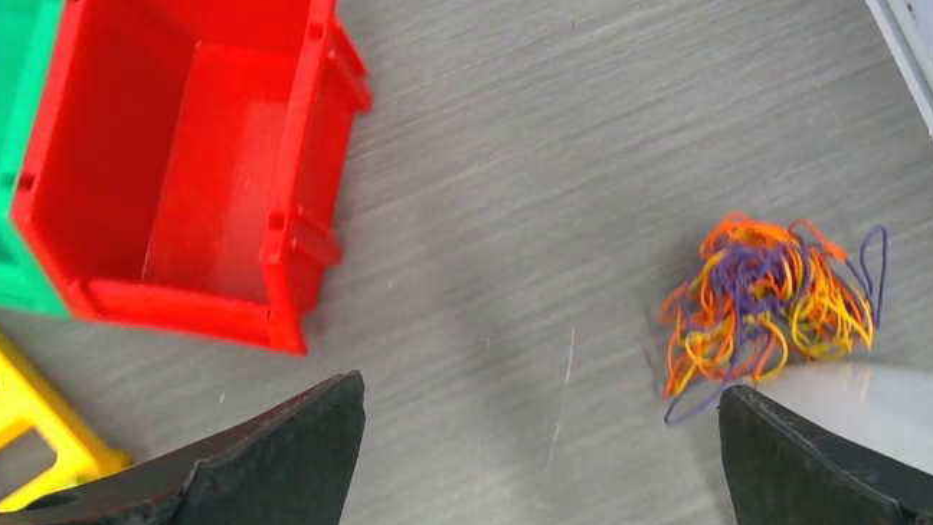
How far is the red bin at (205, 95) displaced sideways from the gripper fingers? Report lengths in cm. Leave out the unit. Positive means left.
+19.6

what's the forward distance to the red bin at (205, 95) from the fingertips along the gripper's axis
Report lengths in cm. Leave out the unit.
24.4

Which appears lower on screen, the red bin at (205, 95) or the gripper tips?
the gripper tips

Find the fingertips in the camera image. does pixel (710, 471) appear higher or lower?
lower

